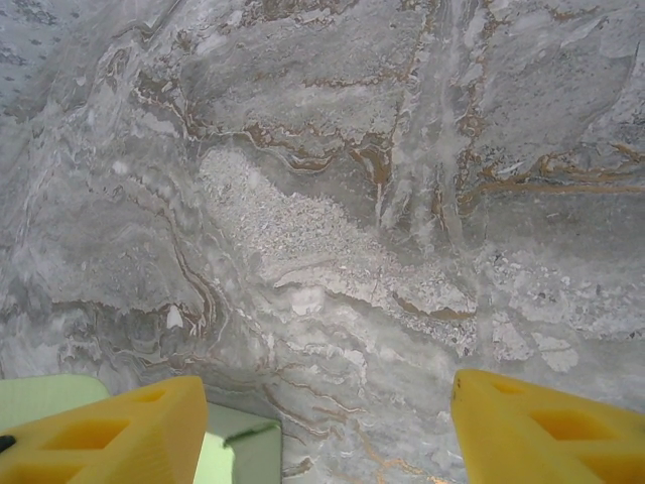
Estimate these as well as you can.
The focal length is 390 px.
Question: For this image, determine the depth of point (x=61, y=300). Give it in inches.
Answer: 17.2 inches

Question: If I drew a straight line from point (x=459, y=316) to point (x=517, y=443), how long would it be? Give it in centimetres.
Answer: 11.2 centimetres

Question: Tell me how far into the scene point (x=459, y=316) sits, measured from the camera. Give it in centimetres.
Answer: 17.3 centimetres

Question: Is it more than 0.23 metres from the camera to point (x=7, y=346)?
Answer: yep

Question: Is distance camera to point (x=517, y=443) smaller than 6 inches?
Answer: yep

